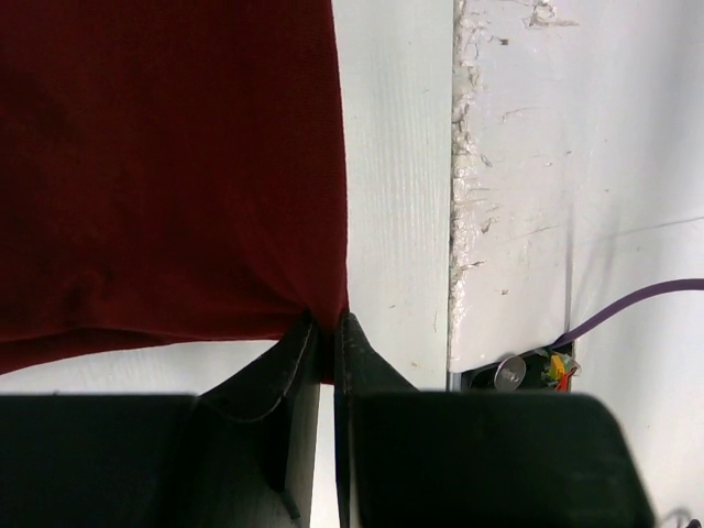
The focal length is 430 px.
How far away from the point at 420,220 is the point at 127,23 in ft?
0.563

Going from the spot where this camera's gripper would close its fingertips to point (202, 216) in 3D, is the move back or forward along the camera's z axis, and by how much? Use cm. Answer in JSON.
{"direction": "forward", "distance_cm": 2.3}

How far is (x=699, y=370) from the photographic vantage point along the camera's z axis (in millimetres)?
446

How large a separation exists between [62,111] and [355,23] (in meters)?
0.138

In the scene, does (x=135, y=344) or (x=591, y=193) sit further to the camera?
(x=591, y=193)

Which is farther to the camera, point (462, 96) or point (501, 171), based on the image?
point (501, 171)

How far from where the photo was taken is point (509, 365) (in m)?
0.330

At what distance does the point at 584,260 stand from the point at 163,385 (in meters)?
0.304

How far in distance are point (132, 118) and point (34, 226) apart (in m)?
0.059

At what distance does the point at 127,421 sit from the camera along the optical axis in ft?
0.108

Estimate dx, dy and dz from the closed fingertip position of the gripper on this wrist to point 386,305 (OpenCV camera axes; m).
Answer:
(0.030, 0.004, 0.115)

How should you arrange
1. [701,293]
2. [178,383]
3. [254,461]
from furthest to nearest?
[701,293] → [178,383] → [254,461]

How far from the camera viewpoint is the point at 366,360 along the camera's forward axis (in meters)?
0.098

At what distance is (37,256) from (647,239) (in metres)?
0.415

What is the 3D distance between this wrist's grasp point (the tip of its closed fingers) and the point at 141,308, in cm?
9.3

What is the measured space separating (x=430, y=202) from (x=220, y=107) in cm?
14.1

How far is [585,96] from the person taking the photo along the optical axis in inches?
11.11

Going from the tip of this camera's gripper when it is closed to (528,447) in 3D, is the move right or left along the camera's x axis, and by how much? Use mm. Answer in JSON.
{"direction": "right", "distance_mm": 19}

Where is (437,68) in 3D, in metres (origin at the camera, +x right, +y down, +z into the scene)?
(0.049, -0.111, 0.235)

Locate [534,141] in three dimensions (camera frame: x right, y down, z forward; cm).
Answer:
(12.0, -8.3, 27.5)

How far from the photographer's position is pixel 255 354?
9.32 inches

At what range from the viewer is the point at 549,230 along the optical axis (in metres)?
0.303

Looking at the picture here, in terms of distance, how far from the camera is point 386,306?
26.5cm

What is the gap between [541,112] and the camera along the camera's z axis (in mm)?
271

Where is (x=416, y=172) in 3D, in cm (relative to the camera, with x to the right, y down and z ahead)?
(4.0, -5.7, 24.7)

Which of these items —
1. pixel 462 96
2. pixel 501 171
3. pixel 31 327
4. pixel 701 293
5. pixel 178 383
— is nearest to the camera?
pixel 31 327
